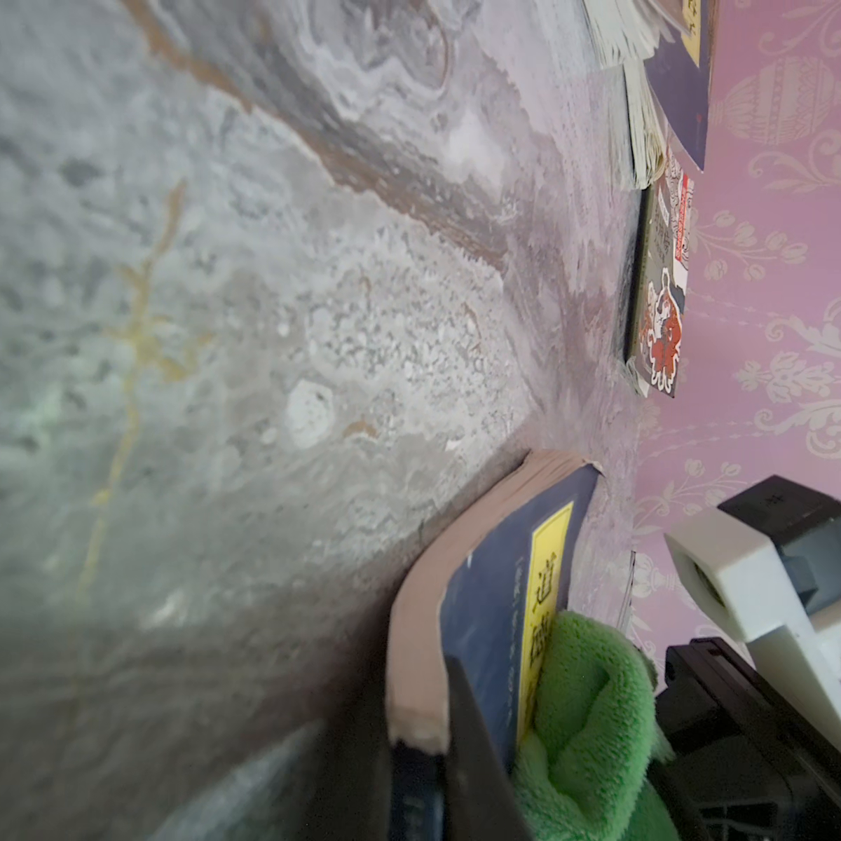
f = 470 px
### Which way is the green cloth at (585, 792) from the hand, and how far along each of the hand's axes?
A: left by 2 inches, down by 3 inches and forward by 1 inch
B: right by 2 inches, down by 3 inches and forward by 1 inch
C: right by 2 inches, up by 3 inches and forward by 1 inch
D: left by 2 inches, up by 3 inches and forward by 1 inch
B

### Range to the book at (463, 600)?
A: 1 inch
B: 2 inches
C: 4 inches
C

### From the wrist camera, does the book at (463, 600) show up left or right of the gripper?
A: right
B: left
A

